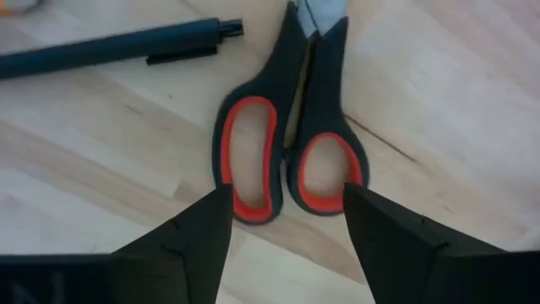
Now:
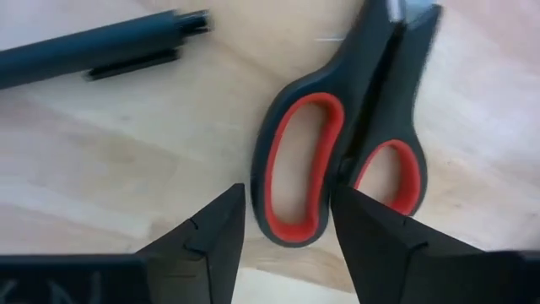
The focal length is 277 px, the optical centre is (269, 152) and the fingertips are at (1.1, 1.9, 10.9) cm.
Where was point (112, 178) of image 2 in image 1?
[153, 143]
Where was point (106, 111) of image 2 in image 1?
[159, 90]
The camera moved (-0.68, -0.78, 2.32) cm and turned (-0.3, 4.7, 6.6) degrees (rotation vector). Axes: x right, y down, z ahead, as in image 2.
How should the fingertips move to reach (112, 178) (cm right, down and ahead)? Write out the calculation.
Same point in image 1: (153, 143)
Lens distortion: small
Corrected for the turn = (153, 143) rotated by (0.3, -4.7, -6.6) degrees = (125, 156)
Shift in y = 156 - 178 = -22 px
Pixels from centre = 156 - 152 = 4 px
Depth = (focal length × move down - pixels from centre × move ahead) / shift = (277 × (-0.78) - 4 × 2.32) / (-22) = (-216.06 - 9.28) / (-22) = -225.34 / (-22) = 10.2 cm
Right of the camera = (x - centre x) × depth / focal length = (112 - 269) × 10.2 / 277 = -5.8 cm
Down from the camera = (y - centre y) × depth / focal length = (178 - 152) × 10.2 / 277 = 1.0 cm
From the fingertips = (right, down, depth) - fingertips = (-5.8, 1.0, 10.2) - (1.1, 1.9, 10.9) = (-6.9, -0.9, -0.7) cm
Between the fingers? no
